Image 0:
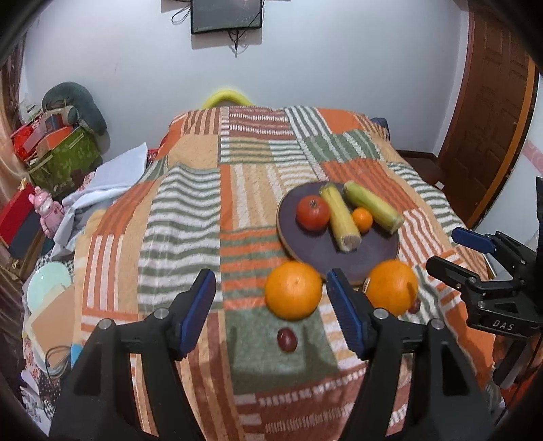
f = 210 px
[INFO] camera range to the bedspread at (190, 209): 0.314 metres
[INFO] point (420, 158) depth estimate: 1.728 metres
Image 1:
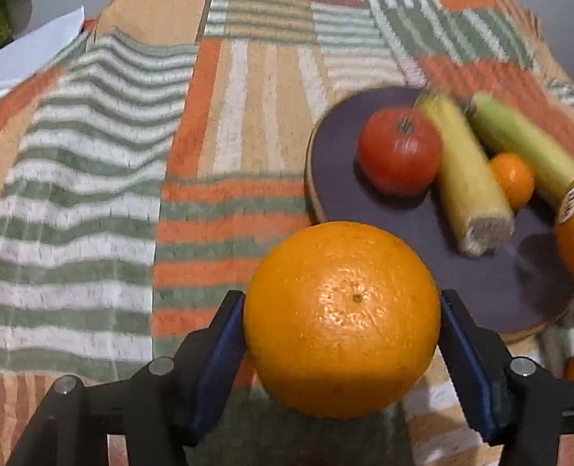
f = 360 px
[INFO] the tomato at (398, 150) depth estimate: 0.168 metres
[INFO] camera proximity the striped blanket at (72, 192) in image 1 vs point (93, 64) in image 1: the striped blanket at (72, 192) in image 1
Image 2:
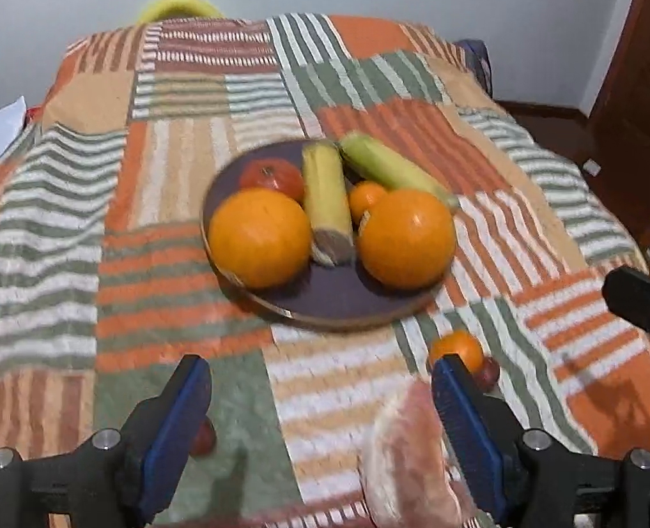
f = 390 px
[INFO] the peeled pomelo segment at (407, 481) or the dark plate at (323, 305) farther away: the dark plate
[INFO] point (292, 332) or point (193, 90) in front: point (292, 332)
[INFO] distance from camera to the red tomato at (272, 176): 0.269 metres
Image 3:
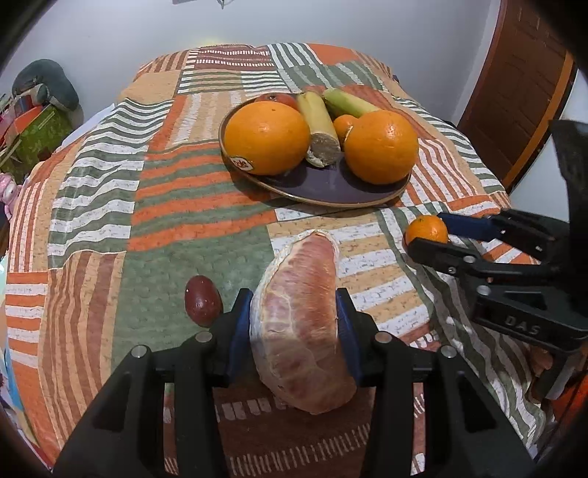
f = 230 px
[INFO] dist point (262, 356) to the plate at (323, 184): 0.142 metres
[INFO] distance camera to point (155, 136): 0.202 metres
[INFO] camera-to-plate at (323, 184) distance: 0.185 metres
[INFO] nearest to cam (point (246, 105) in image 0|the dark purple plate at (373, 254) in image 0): the dark purple plate at (373, 254) in image 0
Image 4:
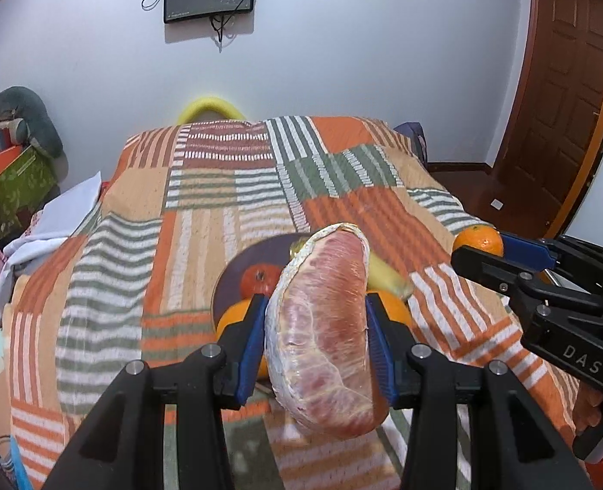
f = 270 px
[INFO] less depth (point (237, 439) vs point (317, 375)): point (317, 375)
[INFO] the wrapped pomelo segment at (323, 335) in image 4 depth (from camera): 0.097 metres
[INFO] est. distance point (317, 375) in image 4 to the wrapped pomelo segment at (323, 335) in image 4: 0.016 metres
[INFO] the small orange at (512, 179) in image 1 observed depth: 0.181 metres
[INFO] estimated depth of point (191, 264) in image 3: 0.135 metres
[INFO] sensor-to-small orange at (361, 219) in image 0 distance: 0.288 metres
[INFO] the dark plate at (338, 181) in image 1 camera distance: 0.188 metres
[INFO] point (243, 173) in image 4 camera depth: 0.463 metres
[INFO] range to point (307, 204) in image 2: 0.278 metres
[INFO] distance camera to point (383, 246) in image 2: 0.242 metres
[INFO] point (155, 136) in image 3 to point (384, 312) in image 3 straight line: 0.276 metres
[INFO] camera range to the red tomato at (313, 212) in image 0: 0.273 metres
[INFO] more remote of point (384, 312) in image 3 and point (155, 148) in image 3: point (155, 148) in image 3
